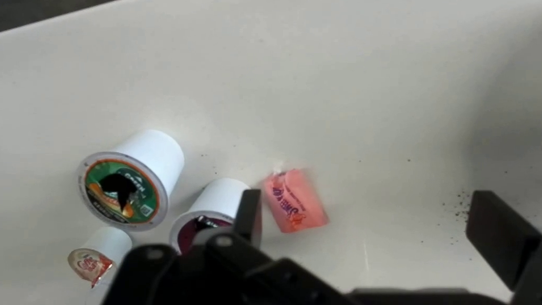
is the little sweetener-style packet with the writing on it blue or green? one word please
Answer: pink
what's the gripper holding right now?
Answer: it doesn't look like it's holding anything, since its fingers are spread apart with nothing gripped between them.
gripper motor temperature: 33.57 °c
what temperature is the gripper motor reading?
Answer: the gripper motor is reading 33.57 °c.
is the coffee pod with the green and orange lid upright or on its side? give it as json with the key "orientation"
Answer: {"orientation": "on its side"}
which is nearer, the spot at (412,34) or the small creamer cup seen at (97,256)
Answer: the spot at (412,34)
